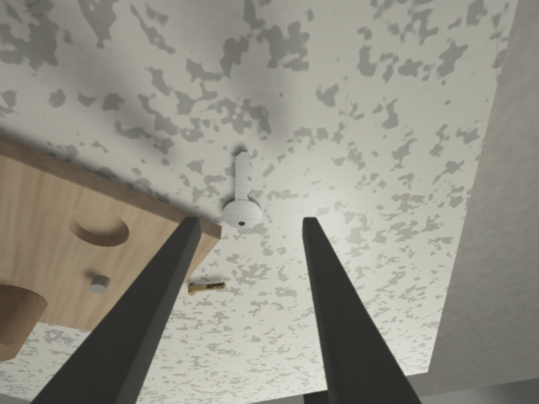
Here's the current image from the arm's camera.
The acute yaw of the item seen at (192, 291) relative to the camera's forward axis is 88°.
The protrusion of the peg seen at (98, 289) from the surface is 0.6 cm.
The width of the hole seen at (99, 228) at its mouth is 3.0 cm.
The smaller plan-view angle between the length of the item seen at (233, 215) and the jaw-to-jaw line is 75°.
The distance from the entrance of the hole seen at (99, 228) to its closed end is 0.7 cm.
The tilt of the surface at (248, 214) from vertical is 90°.
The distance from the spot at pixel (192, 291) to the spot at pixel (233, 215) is 7.7 cm.
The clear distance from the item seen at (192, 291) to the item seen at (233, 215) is 5.7 cm.
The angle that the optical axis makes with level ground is 50°.
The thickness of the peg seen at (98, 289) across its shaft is 1.0 cm.
